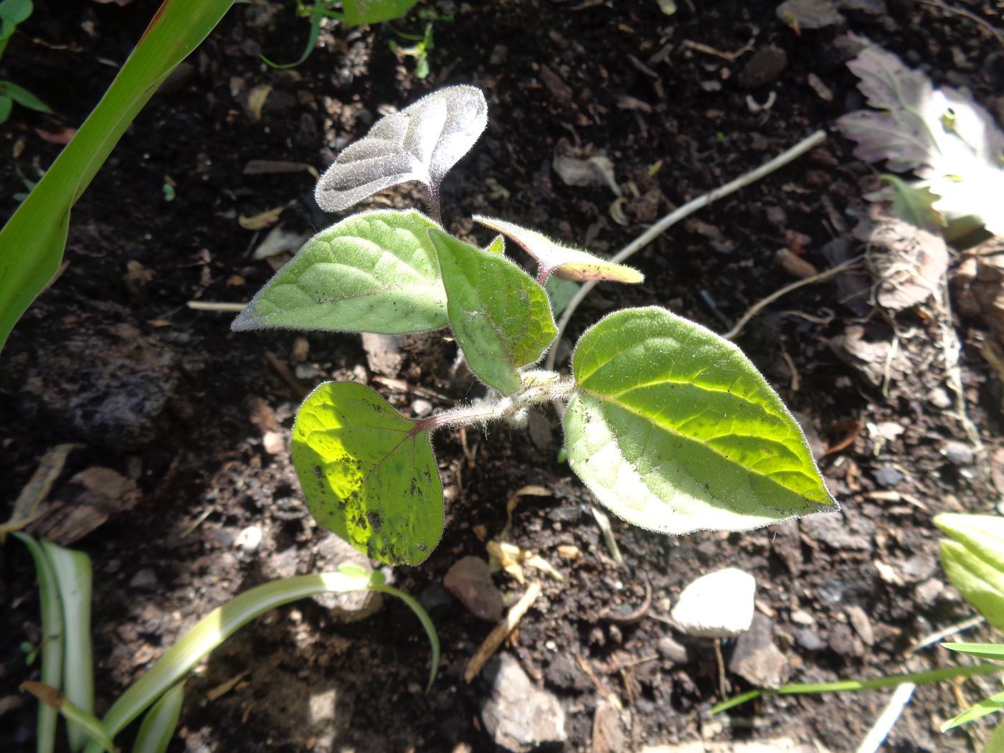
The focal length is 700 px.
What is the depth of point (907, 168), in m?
0.195
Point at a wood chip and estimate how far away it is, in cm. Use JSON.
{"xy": [501, 632], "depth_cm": 14.4}
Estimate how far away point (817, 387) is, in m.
0.177
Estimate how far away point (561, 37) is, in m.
0.203
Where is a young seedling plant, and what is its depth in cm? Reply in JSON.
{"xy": [499, 316], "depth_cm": 10.9}
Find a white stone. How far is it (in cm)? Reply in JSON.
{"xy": [717, 604], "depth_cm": 14.6}
